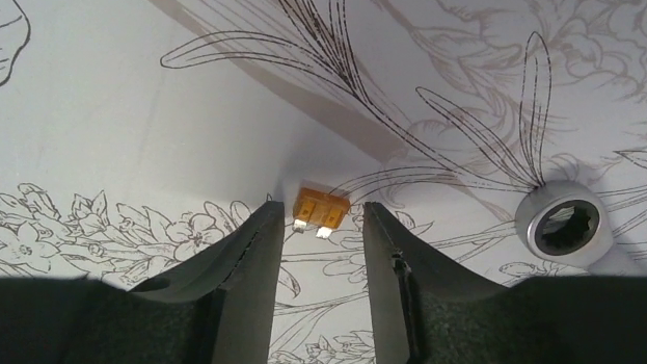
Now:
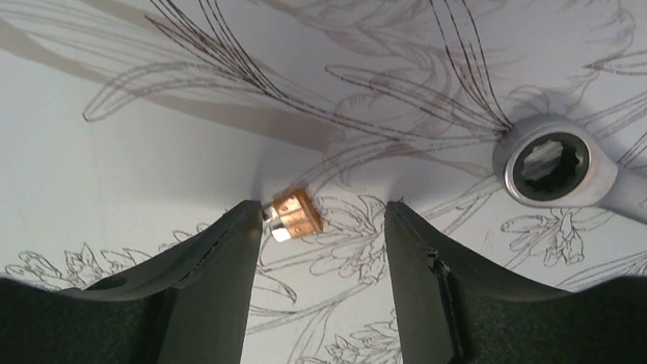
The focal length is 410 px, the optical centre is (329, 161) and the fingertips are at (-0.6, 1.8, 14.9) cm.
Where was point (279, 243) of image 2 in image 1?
[305, 237]
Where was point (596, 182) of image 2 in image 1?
[594, 249]
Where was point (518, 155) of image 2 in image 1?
[548, 211]
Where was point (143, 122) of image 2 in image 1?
[221, 84]
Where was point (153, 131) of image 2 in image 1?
[227, 96]
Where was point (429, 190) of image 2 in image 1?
[456, 222]
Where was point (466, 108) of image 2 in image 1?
[515, 159]
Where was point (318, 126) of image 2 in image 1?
[388, 138]
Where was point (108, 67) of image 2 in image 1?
[209, 19]
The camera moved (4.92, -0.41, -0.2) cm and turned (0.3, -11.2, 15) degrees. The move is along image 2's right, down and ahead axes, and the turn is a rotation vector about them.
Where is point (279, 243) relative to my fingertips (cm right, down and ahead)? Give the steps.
In image 1: (305, 237)
Lens distortion: small
Corrected for the turn = (305, 237) rotated by (-0.3, 11.2, -15) degrees = (406, 233)
Shift in x = 406 - 279 = 127 px
Pixels from centre = 406 - 329 = 77 px
Depth = (focal length * move right - pixels from centre * move ahead) / shift = (410 * 4.92 - 77 * (-0.2)) / 127 = (2017.2 - (-15.4)) / 127 = 2032.6 / 127 = 16.0 cm
Right of the camera = (x - centre x) * depth / focal length = (279 - 329) * 16.0 / 410 = -2.0 cm
Down from the camera = (y - centre y) * depth / focal length = (243 - 161) * 16.0 / 410 = 3.2 cm
Offset = (right, down, depth) - fingertips = (-2.0, 3.2, 16.0) - (-0.6, 1.8, 14.9) = (-1.4, 1.4, 1.1) cm
If I closed now, would that point be between the fingertips? no
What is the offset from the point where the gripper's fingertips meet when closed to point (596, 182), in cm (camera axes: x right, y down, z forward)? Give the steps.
In image 1: (594, 249)
Lens distortion: small
Corrected for the turn = (594, 249) rotated by (-0.3, 11.2, -15) degrees = (743, 171)
Shift in x = 743 - 596 = 147 px
Pixels from centre = 743 - 329 = 414 px
Depth = (focal length * move right - pixels from centre * move ahead) / shift = (410 * 4.92 - 414 * (-0.2)) / 147 = (2017.2 - (-82.8)) / 147 = 2100 / 147 = 14.3 cm
Right of the camera ≈ 9.5 cm
Down from the camera ≈ 0.7 cm
Offset = (right, down, depth) - fingertips = (9.5, 0.7, 14.3) - (-0.6, 1.8, 14.9) = (10.1, -1.1, -0.6) cm
If I closed now, would that point be between the fingertips? no
